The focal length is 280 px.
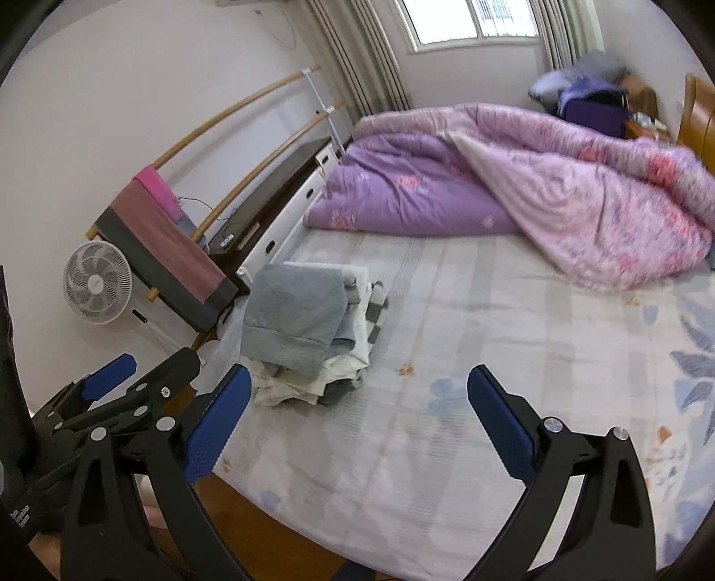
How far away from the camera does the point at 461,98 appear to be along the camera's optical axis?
223.7cm

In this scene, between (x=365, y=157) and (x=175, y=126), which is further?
(x=175, y=126)

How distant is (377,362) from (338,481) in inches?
11.64

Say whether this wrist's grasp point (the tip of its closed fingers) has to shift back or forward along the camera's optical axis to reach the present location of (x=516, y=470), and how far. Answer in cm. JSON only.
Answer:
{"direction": "back", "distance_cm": 5.6}

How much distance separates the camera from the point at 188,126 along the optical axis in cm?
139.4

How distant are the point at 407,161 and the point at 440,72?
7.016 ft

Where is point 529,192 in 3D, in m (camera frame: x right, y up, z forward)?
(0.474, 0.269, 0.635)

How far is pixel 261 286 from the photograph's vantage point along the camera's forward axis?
1.923ft

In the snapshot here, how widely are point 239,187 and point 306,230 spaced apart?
0.799 meters

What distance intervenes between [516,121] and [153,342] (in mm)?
2288

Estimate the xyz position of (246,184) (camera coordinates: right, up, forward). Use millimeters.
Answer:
(-729, 661, 1570)

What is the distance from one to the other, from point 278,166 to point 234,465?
90.18 inches

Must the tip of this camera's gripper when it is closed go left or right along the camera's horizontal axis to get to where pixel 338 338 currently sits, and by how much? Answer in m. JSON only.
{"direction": "left", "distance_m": 0.045}

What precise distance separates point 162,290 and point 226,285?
16.15 inches

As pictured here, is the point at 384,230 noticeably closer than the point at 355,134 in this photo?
Yes

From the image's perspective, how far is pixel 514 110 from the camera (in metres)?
0.860

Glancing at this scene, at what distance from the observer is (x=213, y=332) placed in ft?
5.637

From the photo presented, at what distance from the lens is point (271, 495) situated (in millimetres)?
483

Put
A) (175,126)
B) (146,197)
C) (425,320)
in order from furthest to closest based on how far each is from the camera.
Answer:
1. (175,126)
2. (146,197)
3. (425,320)

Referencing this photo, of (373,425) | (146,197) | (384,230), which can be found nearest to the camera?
(373,425)

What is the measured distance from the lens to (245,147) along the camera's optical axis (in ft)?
6.278

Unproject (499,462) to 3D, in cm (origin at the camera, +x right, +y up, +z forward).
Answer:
(26.2, -32.9, 39.4)

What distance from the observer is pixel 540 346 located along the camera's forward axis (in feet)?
1.661

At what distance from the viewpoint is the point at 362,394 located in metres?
0.596

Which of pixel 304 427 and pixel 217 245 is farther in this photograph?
pixel 217 245

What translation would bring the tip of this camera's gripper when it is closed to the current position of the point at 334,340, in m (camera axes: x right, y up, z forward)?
(-0.055, -0.071, 0.424)

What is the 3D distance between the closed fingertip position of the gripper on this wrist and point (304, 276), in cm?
46.8
